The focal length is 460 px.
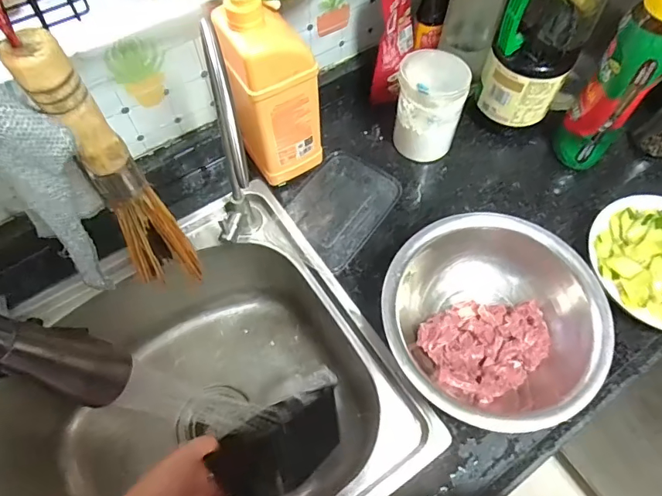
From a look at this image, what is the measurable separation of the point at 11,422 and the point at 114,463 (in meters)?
0.152

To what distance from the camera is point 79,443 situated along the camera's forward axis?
2.105 ft

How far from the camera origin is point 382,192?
620 millimetres

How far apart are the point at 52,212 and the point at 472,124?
556mm

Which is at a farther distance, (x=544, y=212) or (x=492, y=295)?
(x=544, y=212)

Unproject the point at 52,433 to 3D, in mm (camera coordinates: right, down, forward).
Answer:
(-375, 249, 629)

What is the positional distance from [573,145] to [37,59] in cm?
62.7

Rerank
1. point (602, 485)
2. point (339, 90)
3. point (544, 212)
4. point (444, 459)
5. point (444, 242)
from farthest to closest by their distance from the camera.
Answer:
point (602, 485) > point (339, 90) > point (544, 212) > point (444, 242) > point (444, 459)

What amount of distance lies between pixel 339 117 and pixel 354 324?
0.314 m

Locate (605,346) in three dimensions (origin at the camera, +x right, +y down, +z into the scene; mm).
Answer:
(276, 99, 458)

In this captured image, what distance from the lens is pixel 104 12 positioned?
1.535ft

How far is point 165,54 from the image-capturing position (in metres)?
0.510

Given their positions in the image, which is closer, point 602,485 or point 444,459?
point 444,459

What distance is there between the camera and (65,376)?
1.023ft

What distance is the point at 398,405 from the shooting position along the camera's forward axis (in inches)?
20.21

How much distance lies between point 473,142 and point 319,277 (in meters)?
0.302

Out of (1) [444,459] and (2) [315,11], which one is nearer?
(1) [444,459]

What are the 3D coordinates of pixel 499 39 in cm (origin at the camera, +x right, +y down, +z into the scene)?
(20.9, -26.0, 57.1)

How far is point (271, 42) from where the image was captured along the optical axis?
0.462 metres

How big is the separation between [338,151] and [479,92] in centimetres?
21.9

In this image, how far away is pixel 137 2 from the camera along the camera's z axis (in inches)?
18.86

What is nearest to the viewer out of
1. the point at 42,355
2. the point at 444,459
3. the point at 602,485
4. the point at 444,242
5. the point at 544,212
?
the point at 42,355

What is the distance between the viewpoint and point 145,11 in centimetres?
48.0
